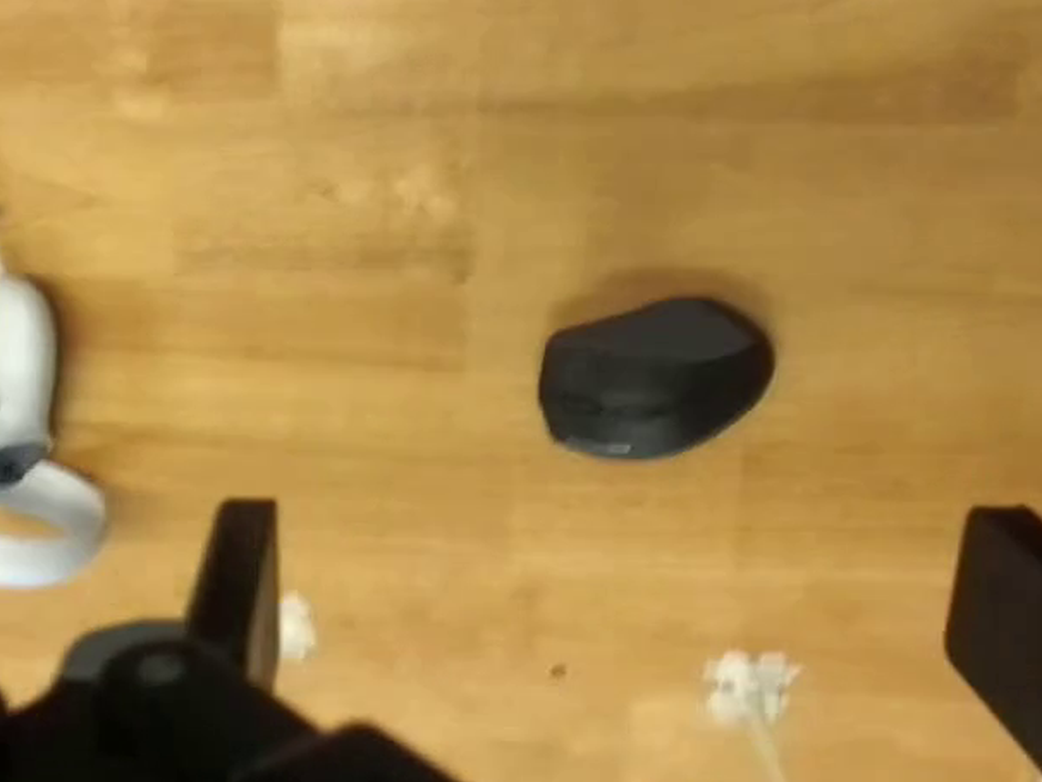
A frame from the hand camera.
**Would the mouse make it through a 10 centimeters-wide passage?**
Yes

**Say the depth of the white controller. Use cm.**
58.0

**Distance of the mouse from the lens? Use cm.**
54.6

